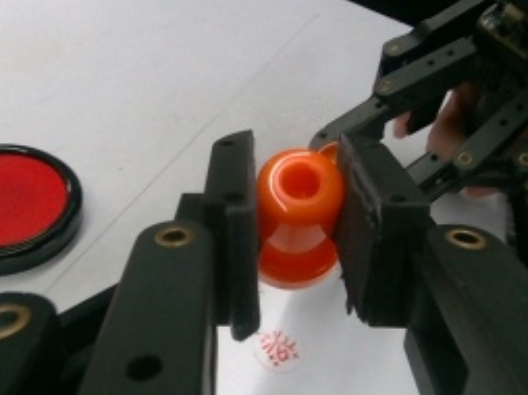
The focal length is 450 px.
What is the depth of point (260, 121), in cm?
30.1
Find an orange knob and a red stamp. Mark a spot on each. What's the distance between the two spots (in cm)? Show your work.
Orange knob: pixel (298, 177), depth ≈ 10.2 cm
Red stamp: pixel (277, 352), depth ≈ 19.6 cm
Offset across the image ≈ 6.8 cm
Depth offset = 19.6 - 10.2 = 9.4 cm
Distance = √(offset across the image² + depth offset²) = √(6.8² + 9.4²) = 11.6 cm
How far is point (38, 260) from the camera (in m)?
0.192
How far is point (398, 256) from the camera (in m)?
0.083
